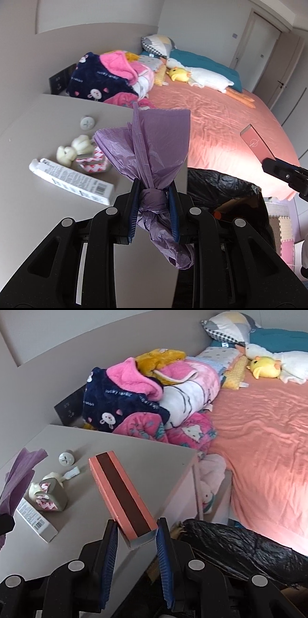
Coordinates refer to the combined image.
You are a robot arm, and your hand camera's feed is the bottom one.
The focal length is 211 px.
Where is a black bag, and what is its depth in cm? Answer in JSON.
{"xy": [257, 548], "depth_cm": 29.1}
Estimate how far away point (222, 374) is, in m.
1.02
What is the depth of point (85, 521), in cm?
30.9
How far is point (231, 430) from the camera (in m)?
0.76
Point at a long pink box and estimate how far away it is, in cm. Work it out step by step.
Position in the image: (123, 497)
Endpoints: (107, 507), (135, 489)
Size in pixels = sqrt((135 - 107)**2 + (507 - 489)**2) = 33 px
Physical size ~ 2.1 cm
Depth = focal length * physical size / size in pixels = 211 * 2.1 / 33 = 13.4 cm
